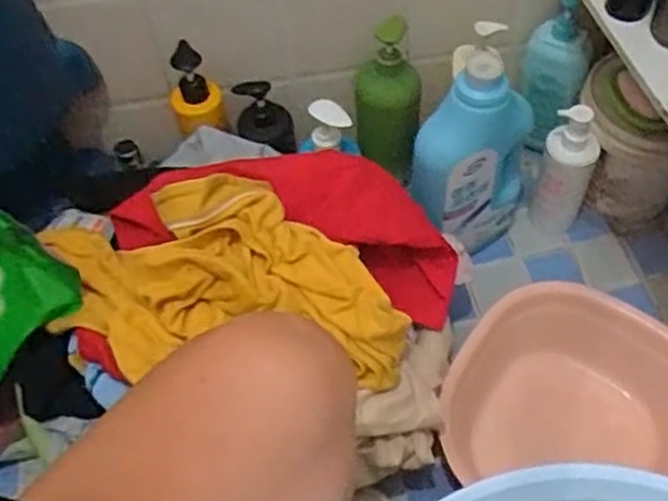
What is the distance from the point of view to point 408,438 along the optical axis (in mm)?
663

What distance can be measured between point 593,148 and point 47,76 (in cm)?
64.7

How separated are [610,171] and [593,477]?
0.532m

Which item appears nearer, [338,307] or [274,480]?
[274,480]

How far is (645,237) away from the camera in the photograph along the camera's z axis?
959 mm

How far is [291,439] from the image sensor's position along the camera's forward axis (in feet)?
1.231

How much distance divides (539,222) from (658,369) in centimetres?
26.6

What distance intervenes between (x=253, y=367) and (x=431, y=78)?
69.3cm

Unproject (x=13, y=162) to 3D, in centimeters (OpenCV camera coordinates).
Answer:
(-34.8, -10.0, 84.8)

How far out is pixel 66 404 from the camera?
0.687 meters

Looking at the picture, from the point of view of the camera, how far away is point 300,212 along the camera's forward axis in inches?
27.76

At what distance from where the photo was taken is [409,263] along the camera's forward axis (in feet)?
2.409

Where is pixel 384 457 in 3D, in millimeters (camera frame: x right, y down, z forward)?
(48, 184, 653)

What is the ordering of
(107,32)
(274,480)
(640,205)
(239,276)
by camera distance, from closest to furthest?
(274,480)
(239,276)
(107,32)
(640,205)

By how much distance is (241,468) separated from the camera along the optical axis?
371mm

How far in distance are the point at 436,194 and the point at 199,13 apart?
1.115ft

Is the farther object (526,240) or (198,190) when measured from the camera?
(526,240)

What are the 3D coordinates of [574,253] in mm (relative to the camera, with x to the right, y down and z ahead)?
(332, 4, 944)

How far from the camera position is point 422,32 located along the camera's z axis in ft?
2.971

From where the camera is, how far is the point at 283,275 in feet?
2.202

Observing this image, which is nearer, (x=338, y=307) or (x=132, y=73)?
(x=338, y=307)

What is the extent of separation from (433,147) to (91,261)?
0.370 m

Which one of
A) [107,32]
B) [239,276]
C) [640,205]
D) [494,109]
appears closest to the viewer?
[239,276]
